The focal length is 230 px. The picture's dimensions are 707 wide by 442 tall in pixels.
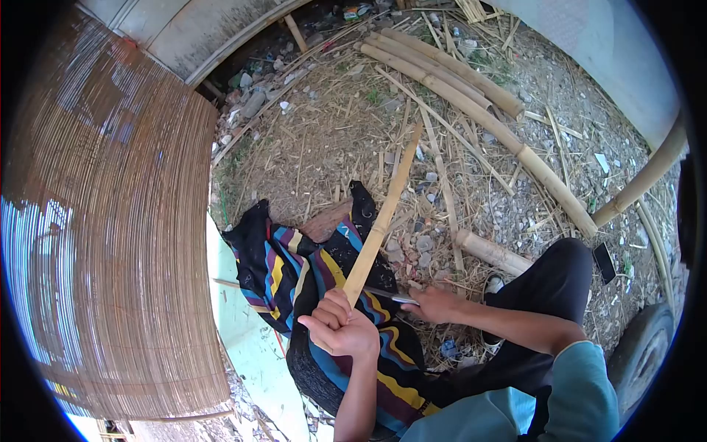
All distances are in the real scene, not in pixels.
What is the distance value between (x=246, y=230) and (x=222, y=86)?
6.120 feet

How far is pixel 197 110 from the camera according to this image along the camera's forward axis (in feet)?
3.991

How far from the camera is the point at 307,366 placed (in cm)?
31.3

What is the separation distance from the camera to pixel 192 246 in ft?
3.434

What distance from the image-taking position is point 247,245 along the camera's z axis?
1.010 meters

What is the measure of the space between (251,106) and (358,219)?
4.003ft

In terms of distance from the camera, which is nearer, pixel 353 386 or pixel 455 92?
pixel 353 386

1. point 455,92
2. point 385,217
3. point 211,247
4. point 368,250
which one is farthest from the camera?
point 211,247

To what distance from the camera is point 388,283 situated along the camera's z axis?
0.766 metres

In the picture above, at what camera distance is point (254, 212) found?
1094 mm

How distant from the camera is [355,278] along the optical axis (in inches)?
13.16

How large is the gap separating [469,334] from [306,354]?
613 mm

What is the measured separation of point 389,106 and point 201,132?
1.251 m

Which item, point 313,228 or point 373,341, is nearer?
point 373,341

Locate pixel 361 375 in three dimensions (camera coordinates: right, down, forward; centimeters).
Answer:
(1.7, 23.6, 26.3)

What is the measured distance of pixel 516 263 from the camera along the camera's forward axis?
0.586 meters

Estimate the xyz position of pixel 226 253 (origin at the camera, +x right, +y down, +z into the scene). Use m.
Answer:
(-0.705, 0.238, 1.148)

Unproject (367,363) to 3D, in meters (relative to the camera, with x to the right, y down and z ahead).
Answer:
(0.025, 0.207, 0.259)

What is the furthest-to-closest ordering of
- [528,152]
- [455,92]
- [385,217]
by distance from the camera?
1. [455,92]
2. [528,152]
3. [385,217]

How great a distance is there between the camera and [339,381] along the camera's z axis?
12.19 inches

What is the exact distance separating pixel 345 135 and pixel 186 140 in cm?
101.0

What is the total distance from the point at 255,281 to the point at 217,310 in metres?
0.412

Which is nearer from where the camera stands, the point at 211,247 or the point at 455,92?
the point at 455,92
